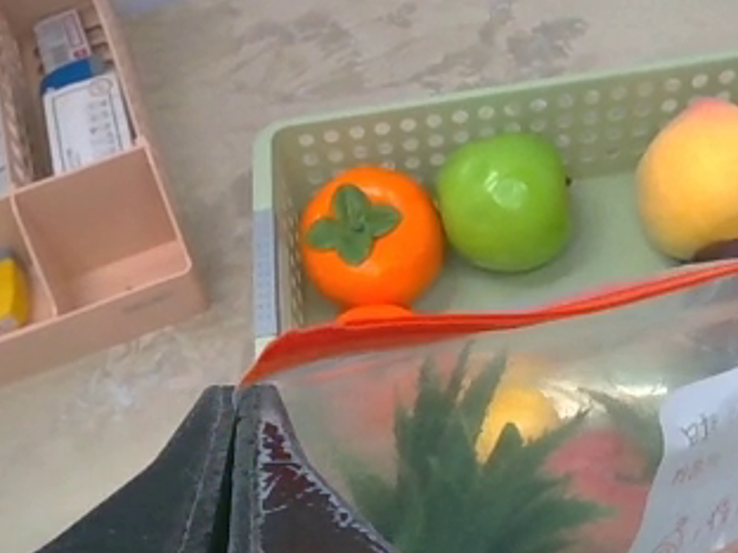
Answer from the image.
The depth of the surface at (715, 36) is 64 centimetres.
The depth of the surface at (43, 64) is 71 centimetres.
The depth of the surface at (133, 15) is 73 centimetres.
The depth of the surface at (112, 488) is 50 centimetres.
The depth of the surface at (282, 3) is 72 centimetres.
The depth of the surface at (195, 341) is 54 centimetres.
